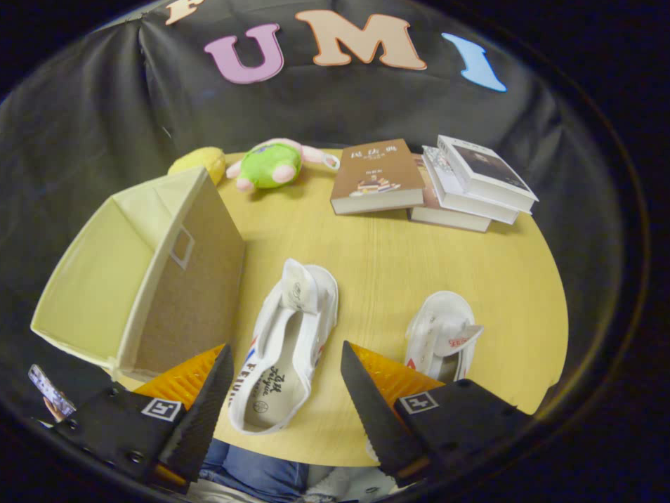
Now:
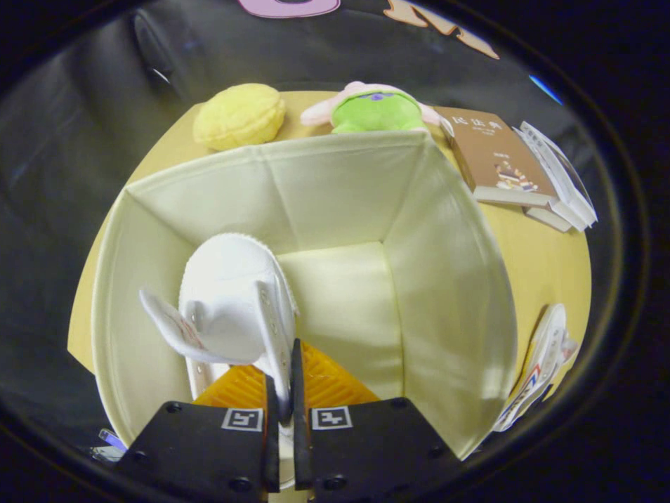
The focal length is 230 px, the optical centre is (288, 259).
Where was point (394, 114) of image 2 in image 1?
[268, 160]
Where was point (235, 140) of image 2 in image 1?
hidden
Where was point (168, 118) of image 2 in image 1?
[165, 169]
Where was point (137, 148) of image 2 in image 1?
hidden
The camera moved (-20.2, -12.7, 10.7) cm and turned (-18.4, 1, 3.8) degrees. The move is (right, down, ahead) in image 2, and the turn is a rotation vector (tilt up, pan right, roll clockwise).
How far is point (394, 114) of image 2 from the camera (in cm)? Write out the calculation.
Match in image 1: (268, 160)
Lens distortion: too large to triangulate
Estimated depth ≈ 21.9 cm
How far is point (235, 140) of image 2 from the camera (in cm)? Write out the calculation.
Match in image 1: hidden, so can't triangulate
Estimated depth ≈ 30.0 cm
